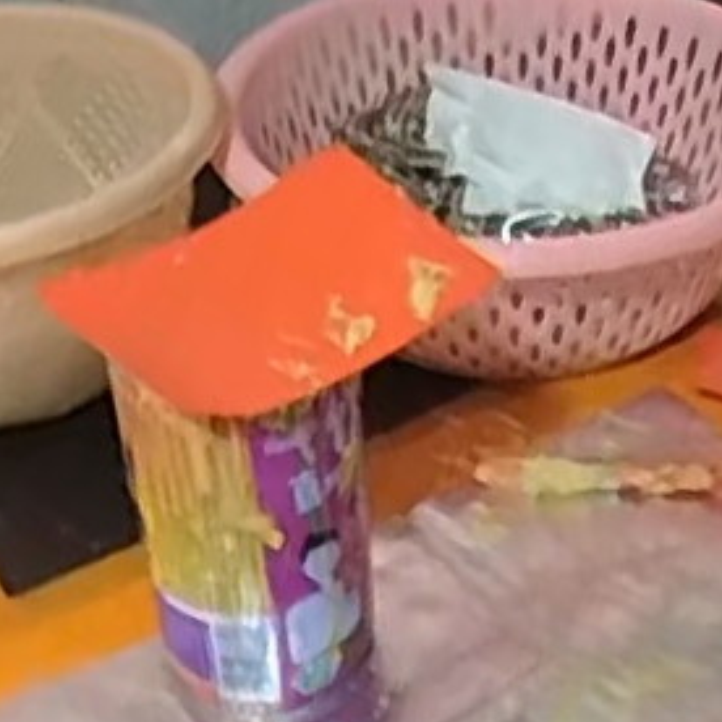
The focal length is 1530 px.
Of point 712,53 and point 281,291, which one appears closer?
point 281,291

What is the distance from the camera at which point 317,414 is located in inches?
15.49

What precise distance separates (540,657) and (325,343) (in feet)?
0.416

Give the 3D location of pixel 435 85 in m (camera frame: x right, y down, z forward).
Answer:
(0.032, -0.116, 0.645)

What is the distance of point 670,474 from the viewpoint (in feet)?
1.669

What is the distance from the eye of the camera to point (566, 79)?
2.161 feet

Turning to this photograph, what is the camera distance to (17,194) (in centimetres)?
63.0

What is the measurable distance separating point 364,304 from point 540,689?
0.129 metres

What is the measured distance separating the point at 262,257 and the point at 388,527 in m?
0.125

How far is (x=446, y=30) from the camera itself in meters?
0.654

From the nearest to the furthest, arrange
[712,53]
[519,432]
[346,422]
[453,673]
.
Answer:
[346,422] → [453,673] → [519,432] → [712,53]

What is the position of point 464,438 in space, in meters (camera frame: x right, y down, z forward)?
(0.037, 0.027, 0.540)

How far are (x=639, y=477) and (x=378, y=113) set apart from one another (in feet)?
0.740

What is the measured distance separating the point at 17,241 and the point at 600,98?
27.1 centimetres

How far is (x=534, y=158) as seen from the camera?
62.0 cm

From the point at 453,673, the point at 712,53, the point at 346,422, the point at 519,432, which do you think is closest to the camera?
the point at 346,422

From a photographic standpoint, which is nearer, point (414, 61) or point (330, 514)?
point (330, 514)

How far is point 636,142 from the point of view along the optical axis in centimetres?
63.8

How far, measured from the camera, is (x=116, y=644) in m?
0.472

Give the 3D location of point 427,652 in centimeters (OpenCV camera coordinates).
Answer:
(2.1, 8.9, 46.9)

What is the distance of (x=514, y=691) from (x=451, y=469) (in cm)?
10.3

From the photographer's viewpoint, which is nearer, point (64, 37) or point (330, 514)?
point (330, 514)

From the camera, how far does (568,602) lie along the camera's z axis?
47.2cm
